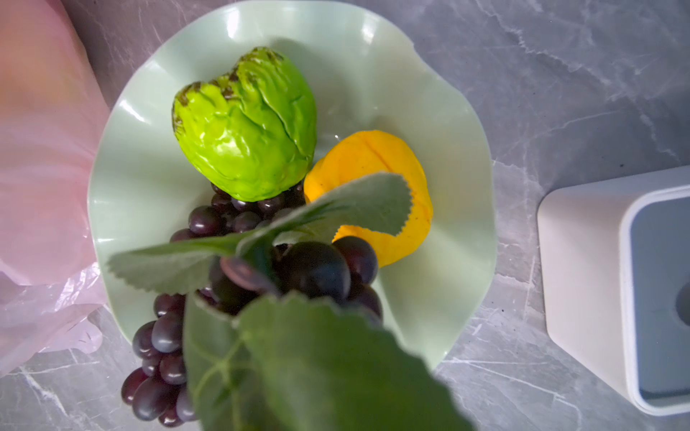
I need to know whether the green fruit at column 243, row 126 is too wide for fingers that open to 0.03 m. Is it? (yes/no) yes
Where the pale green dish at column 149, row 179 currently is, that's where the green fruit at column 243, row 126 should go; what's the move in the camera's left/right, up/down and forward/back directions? left: 0.070 m / down: 0.017 m / forward: 0.038 m
